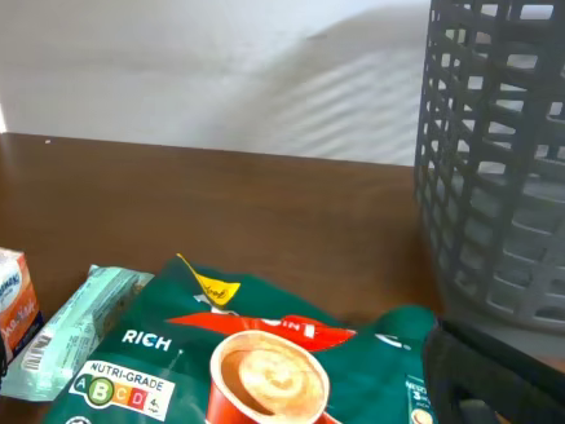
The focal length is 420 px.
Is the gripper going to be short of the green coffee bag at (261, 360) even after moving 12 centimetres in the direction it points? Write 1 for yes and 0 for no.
0
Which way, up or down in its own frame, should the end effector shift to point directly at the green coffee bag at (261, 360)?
down
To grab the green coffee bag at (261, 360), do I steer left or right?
right
